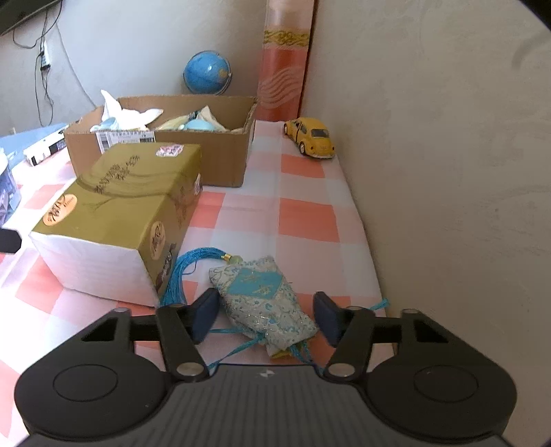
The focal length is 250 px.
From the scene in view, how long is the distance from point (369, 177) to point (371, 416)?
0.25 meters

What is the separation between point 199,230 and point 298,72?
72.9 cm

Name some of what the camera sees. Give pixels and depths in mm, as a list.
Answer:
- blue tassel (179, 273): 177 mm
- yellow toy car (309, 137): 334 mm

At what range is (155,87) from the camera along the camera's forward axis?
41.99 inches

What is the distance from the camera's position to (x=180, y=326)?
0.08 m

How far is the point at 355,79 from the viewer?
290 millimetres

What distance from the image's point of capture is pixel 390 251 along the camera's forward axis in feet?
0.64

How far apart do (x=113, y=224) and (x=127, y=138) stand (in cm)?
14.5

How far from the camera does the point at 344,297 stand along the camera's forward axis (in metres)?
0.18

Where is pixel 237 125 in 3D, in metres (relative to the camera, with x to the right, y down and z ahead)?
(-0.041, -0.156, 0.339)

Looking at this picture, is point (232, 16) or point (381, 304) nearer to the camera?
point (381, 304)

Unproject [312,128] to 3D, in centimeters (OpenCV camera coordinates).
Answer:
(6.4, -15.2, 33.8)

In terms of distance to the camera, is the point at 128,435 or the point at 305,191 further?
the point at 305,191

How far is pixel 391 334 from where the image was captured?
3.18 inches

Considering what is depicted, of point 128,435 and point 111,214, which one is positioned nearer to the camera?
point 128,435

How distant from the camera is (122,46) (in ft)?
2.89

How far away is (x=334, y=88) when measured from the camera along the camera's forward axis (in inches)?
15.65

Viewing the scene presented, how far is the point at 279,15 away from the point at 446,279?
0.81 m
